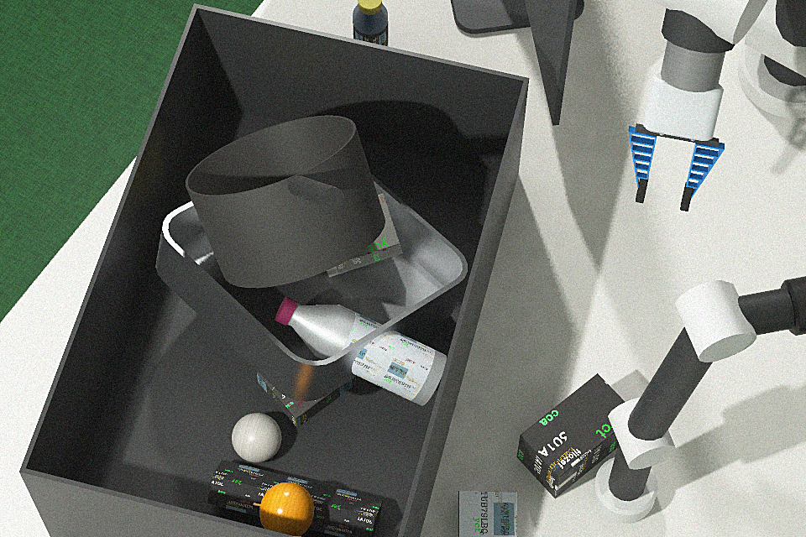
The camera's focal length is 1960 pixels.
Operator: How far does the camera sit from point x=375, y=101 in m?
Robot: 2.36 metres
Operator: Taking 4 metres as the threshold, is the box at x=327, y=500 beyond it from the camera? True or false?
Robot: false
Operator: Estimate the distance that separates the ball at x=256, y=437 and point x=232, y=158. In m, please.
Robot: 0.32 metres
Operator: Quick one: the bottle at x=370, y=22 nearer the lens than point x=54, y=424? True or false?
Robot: false
